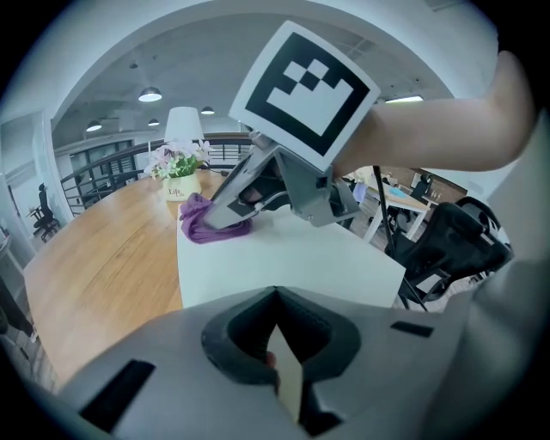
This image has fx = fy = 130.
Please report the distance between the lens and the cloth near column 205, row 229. Around 14.9 centimeters
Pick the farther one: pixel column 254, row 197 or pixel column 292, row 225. Pixel column 292, row 225
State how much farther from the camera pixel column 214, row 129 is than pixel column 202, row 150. Around 420.7 centimeters
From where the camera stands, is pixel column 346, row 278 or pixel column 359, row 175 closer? Pixel column 346, row 278
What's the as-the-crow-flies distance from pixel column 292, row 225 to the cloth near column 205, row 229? Around 12.5 centimeters
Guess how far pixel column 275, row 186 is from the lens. Around 10.7 centimeters
